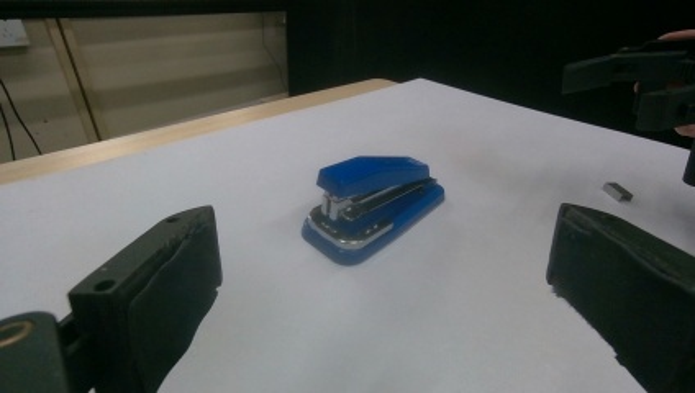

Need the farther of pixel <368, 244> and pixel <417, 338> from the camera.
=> pixel <368, 244>
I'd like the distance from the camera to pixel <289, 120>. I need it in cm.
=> 46.7 cm
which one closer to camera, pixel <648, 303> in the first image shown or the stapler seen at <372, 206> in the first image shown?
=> pixel <648, 303> in the first image shown
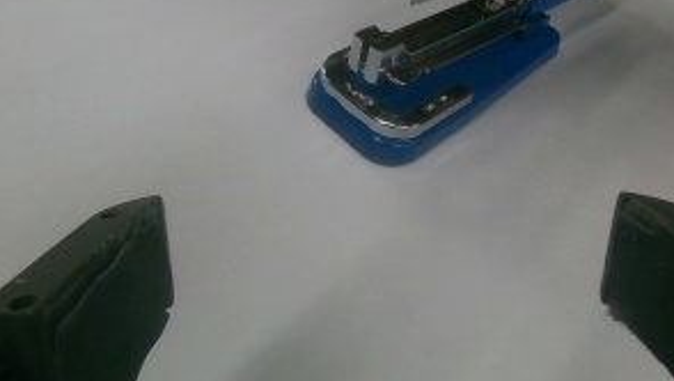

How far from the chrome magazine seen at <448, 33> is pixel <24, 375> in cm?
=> 19.0 cm
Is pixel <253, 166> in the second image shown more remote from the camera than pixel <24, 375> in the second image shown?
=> yep
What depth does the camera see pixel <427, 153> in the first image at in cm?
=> 41.2 cm
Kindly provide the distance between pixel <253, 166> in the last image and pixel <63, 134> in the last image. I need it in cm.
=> 7.5 cm
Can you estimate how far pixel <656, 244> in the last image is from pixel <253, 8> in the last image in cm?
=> 23.0 cm
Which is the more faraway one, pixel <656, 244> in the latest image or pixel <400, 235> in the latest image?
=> pixel <400, 235> in the latest image
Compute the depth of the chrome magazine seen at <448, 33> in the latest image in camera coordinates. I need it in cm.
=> 20.7 cm
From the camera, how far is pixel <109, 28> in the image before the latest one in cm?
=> 122.2 cm
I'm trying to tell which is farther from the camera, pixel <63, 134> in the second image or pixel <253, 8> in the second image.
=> pixel <253, 8> in the second image
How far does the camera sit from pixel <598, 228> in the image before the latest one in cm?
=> 7.5 cm
